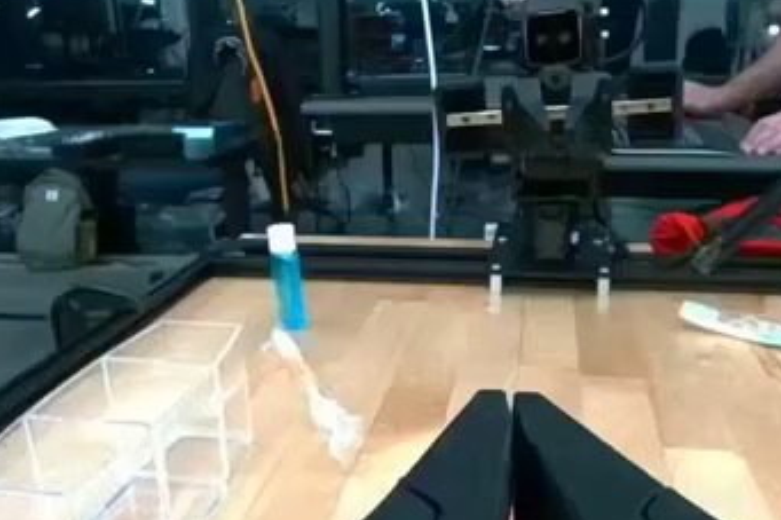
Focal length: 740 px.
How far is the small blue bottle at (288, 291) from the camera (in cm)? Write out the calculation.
Real size ≈ 9.6 cm
Opposite edges: (280, 223), (293, 330)
Size in pixels = √((293 − 280)² + (330 − 223)²) = 108 px
Depth = focal length × real size / size in pixels = 740 × 9.6 / 108 = 65.8 cm
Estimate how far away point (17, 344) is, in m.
2.838
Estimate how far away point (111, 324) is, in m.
0.629
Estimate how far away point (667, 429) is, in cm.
48.5
